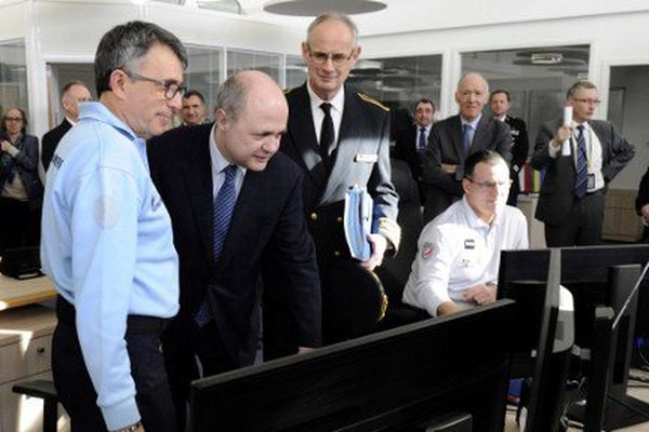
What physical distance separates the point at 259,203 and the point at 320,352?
3.42 feet

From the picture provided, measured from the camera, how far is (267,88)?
1.61 meters

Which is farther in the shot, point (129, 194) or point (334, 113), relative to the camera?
point (334, 113)

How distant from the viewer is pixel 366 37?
889 cm

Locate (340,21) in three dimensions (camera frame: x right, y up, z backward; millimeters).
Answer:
(49, 611, -2055)

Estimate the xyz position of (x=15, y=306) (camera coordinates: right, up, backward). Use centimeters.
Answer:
(-119, -35, -253)

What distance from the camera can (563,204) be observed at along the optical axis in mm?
4234

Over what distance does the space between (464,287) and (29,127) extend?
5478 millimetres

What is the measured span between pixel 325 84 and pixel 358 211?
0.42m

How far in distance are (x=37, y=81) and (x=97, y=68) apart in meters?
5.61

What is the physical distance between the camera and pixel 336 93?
7.05 ft

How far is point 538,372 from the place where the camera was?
3.07 ft

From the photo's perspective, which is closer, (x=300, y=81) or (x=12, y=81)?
(x=12, y=81)

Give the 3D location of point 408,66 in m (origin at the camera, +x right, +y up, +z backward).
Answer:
(1.10, 1.96, -8.59)

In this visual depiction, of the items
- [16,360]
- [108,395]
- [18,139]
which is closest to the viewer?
[108,395]

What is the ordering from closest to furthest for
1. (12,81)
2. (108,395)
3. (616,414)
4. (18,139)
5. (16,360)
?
(108,395) → (616,414) → (16,360) → (18,139) → (12,81)

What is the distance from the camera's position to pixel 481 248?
2281 millimetres

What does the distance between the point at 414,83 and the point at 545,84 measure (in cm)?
167

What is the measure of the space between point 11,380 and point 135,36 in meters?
1.65

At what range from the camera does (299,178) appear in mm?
1832

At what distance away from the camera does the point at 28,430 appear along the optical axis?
2486mm

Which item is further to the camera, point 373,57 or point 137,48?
point 373,57

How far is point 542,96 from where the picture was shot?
7801mm
